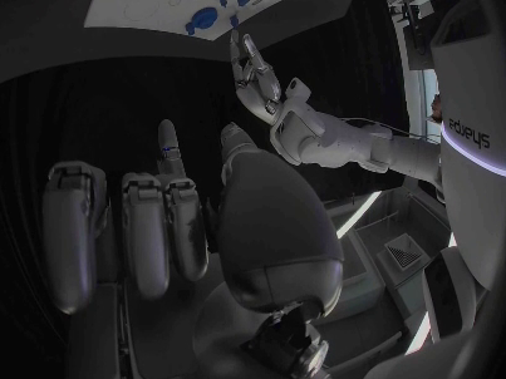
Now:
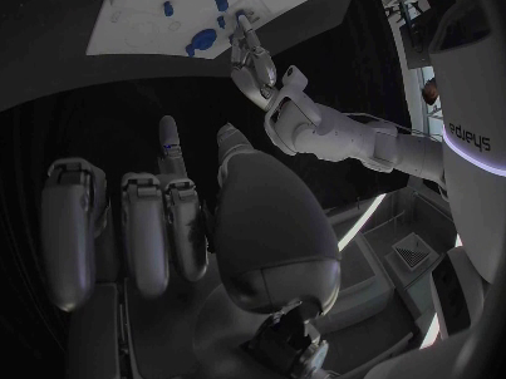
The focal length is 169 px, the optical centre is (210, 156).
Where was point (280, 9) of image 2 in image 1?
out of view
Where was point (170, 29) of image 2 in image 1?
[170, 4]
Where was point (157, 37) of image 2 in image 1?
[157, 11]
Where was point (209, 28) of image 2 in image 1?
[210, 6]
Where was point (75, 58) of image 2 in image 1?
[73, 29]
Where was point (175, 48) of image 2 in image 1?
[174, 25]
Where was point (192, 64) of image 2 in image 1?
[192, 44]
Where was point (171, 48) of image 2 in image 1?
[171, 25]
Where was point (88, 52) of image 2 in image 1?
[86, 23]
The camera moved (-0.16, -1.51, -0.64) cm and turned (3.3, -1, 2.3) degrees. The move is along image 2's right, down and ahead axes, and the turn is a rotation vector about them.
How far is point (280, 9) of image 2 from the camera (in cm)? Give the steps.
Match in image 1: out of view, so can't triangulate
Depth ≈ 33.1 cm
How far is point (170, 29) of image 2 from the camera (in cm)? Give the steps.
Match in image 1: (170, 4)
Lens distortion: too large to triangulate
Depth ≈ 28.2 cm
